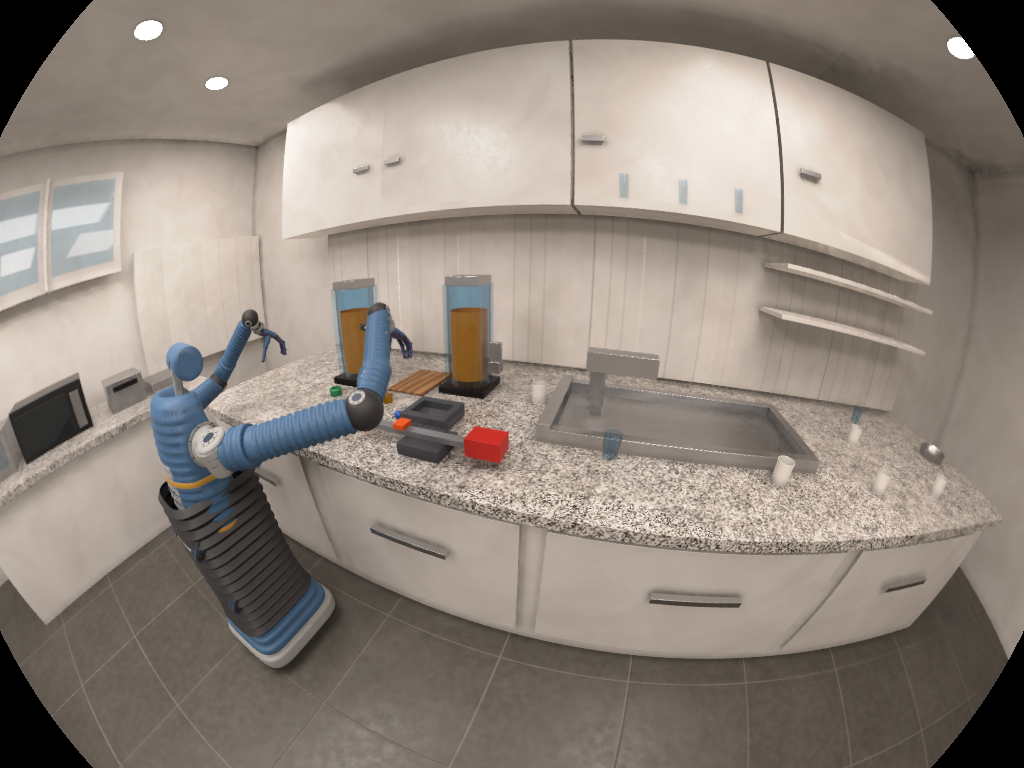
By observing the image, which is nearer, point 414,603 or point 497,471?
point 497,471

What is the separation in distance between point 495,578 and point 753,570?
956 mm

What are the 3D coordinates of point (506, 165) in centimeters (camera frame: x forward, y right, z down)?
(156.8, -2.9, -116.2)

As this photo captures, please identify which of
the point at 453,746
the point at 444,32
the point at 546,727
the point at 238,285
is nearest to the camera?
the point at 453,746

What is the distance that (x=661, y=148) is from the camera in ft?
4.28

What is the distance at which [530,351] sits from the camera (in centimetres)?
224.9

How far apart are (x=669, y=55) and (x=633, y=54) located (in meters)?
0.20

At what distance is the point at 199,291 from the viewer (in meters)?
2.30

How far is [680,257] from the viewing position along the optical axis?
5.764 ft

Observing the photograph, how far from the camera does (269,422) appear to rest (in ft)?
2.60

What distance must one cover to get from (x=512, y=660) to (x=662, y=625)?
0.69 metres

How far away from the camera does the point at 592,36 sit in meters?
1.37

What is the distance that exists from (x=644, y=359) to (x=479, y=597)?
1.25m

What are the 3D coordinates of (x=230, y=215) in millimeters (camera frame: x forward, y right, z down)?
(2514, -3064, -1834)

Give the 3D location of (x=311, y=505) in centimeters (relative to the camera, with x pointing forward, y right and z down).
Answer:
(145.4, -101.4, 61.4)

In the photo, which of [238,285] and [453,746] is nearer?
[453,746]

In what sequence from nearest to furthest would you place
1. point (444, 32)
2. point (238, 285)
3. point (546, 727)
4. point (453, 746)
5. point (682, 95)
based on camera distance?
point (453, 746) → point (546, 727) → point (682, 95) → point (444, 32) → point (238, 285)

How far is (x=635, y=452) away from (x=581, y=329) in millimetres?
1053

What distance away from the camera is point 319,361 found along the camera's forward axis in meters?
2.34

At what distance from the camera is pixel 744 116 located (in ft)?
3.54

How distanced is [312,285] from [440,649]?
3.14 m

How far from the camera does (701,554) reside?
878 mm
